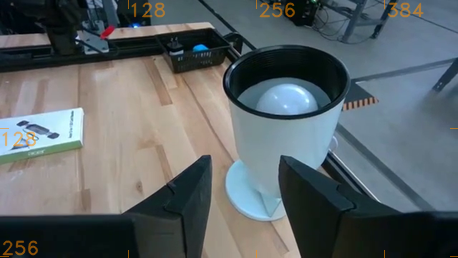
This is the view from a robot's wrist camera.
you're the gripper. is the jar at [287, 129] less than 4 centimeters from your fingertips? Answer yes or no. no
